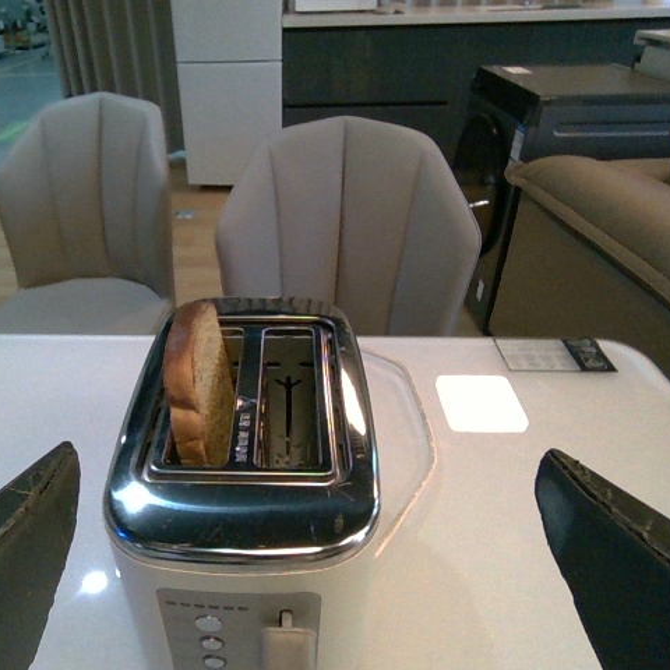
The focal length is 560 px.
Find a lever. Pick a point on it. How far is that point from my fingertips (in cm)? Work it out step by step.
Where the fingertips would meet: at (304, 466), depth ≈ 10.0 cm
Lever: at (288, 649), depth ≈ 30.4 cm
Ahead = object depth - fingertip depth = 30.4 - 10.0 = 20.4 cm
Right of the fingertips ≈ 0.7 cm
Down from the fingertips ≈ 14.7 cm
Straight-line distance = sqrt(ahead^2 + right^2 + down^2) = sqrt(20.4^2 + 0.7^2 + 14.7^2) = 25.2 cm
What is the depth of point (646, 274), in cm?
115.8
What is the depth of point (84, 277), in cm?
154.6
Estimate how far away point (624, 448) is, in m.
0.581
